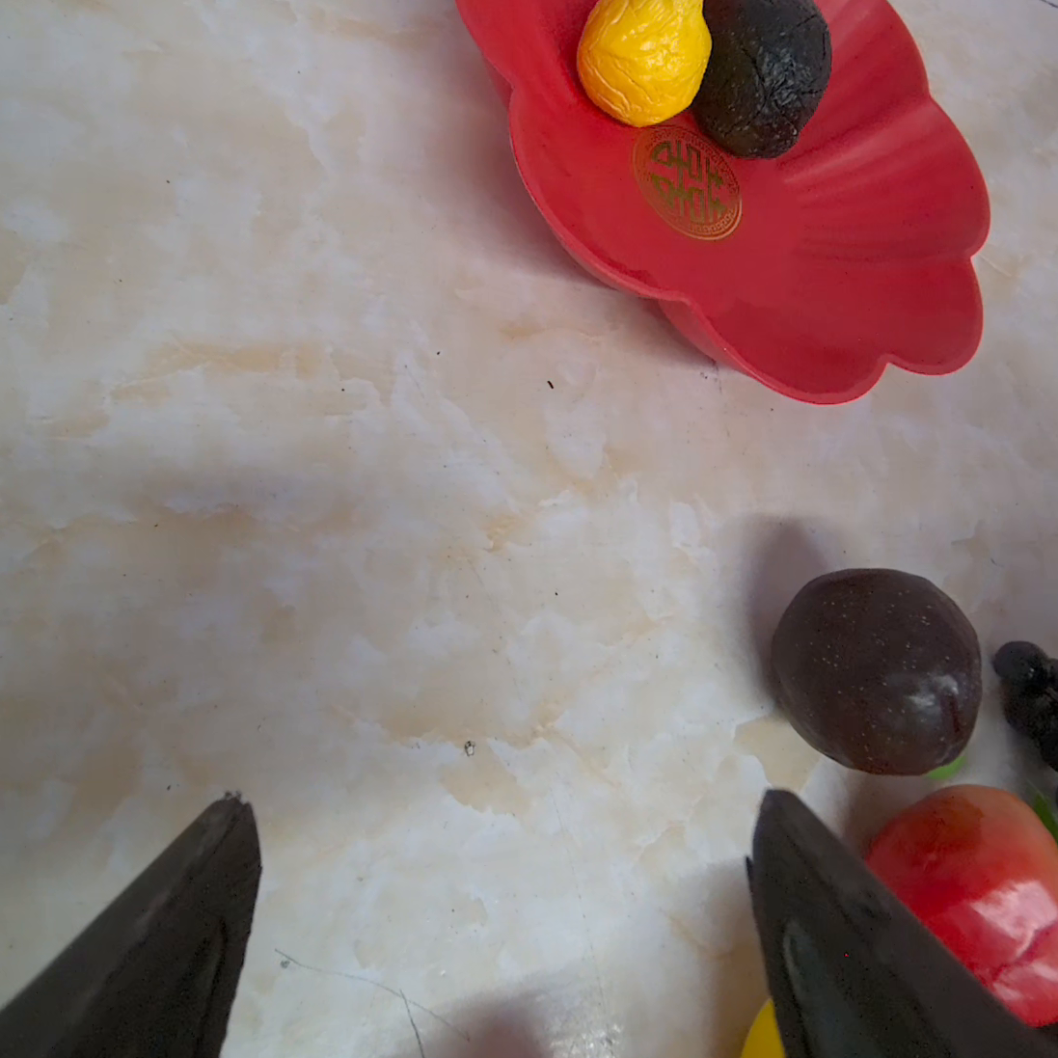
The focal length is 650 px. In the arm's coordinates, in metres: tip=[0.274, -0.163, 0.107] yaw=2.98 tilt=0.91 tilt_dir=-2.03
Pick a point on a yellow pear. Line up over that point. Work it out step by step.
Yellow pear: at (645, 45)
Spot straight below the gripper: (376, 797)
Offset right in the image ≈ 0.082 m
Offset up in the image ≈ 0.255 m
Image right, in the arm's axes = (cos(yaw), sin(yaw)) = (cos(2.98), sin(2.98)) = (-0.987, 0.161)
Image up, in the arm's axes = (-sin(yaw), cos(yaw)) = (-0.161, -0.987)
Move = offset right × image right + offset up × image up = 0.082 × (-0.987, 0.161) + 0.255 × (-0.161, -0.987) = (-0.122, -0.238) m
Goal = tip + move = (0.274, -0.163) + (-0.122, -0.238) = (0.152, -0.401) m
Length of the move = √((-0.122)² + (-0.238)²) = 0.267 m
Lined up before moving (within 0.02 m)? 0.267 ≥ 0.02, so no
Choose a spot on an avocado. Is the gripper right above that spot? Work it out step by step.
Avocado: at (768, 69)
Spot straight below the gripper: (376, 797)
Offset right in the image ≈ 0.141 m
Offset up in the image ≈ 0.263 m
Image right, in the arm's axes = (cos(yaw), sin(yaw)) = (cos(2.98), sin(2.98)) = (-0.987, 0.161)
Image up, in the arm's axes = (-sin(yaw), cos(yaw)) = (-0.161, -0.987)
Move = offset right × image right + offset up × image up = 0.141 × (-0.987, 0.161) + 0.263 × (-0.161, -0.987) = (-0.182, -0.237) m
Goal = tip + move = (0.274, -0.163) + (-0.182, -0.237) = (0.092, -0.400) m
Length of the move = √((-0.182)² + (-0.237)²) = 0.299 m
Lined up (within 0.02 m)? 0.299 ≥ 0.02, so no
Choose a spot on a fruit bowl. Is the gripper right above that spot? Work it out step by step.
Fruit bowl: at (800, 258)
Spot straight below the gripper: (376, 797)
Offset right in the image ≈ 0.185 m
Offset up in the image ≈ 0.214 m
Image right, in the arm's axes = (cos(yaw), sin(yaw)) = (cos(2.98), sin(2.98)) = (-0.987, 0.161)
Image up, in the arm's axes = (-sin(yaw), cos(yaw)) = (-0.161, -0.987)
Move = offset right × image right + offset up × image up = 0.185 × (-0.987, 0.161) + 0.214 × (-0.161, -0.987) = (-0.217, -0.181) m
Goal = tip + move = (0.274, -0.163) + (-0.217, -0.181) = (0.057, -0.344) m
Length of the move = √((-0.217)² + (-0.181)²) = 0.283 m
Lined up (within 0.02 m)? 0.283 ≥ 0.02, so no
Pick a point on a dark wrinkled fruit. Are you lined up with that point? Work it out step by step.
Dark wrinkled fruit: at (877, 656)
Spot straight below the gripper: (376, 797)
Offset right in the image ≈ 0.139 m
Offset up in the image ≈ 0.036 m
Image right, in the arm's axes = (cos(yaw), sin(yaw)) = (cos(2.98), sin(2.98)) = (-0.987, 0.161)
Image up, in the arm's axes = (-sin(yaw), cos(yaw)) = (-0.161, -0.987)
Move = offset right × image right + offset up × image up = 0.139 × (-0.987, 0.161) + 0.036 × (-0.161, -0.987) = (-0.143, -0.013) m
Goal = tip + move = (0.274, -0.163) + (-0.143, -0.013) = (0.131, -0.176) m
Length of the move = √((-0.143)² + (-0.013)²) = 0.144 m
Lined up (within 0.02 m)? 0.144 ≥ 0.02, so no
